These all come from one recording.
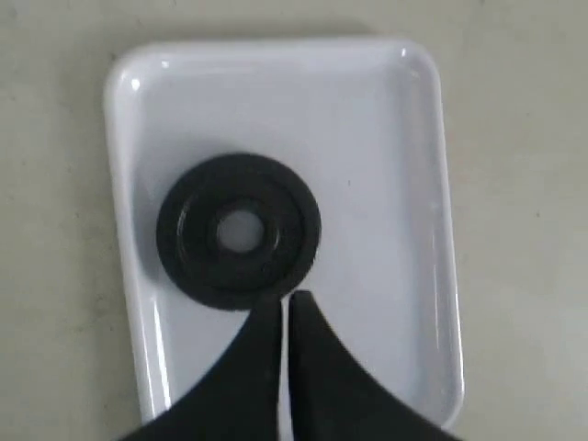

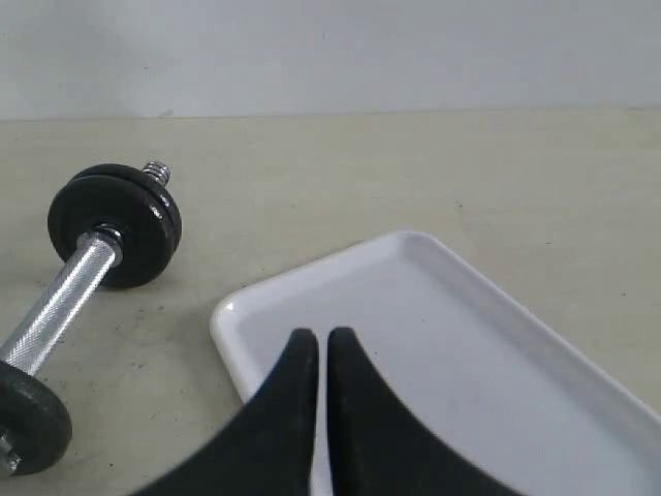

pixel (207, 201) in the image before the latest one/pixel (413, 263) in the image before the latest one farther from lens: pixel (413, 263) in the image before the latest one
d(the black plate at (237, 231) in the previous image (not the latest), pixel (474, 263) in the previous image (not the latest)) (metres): 0.157
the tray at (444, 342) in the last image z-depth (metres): 0.337
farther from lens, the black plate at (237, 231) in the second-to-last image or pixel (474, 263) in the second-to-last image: pixel (474, 263) in the second-to-last image
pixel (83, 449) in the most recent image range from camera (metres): 0.283
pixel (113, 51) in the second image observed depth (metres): 0.613
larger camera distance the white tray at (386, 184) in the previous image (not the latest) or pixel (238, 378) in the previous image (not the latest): white tray at (386, 184) in the previous image (not the latest)
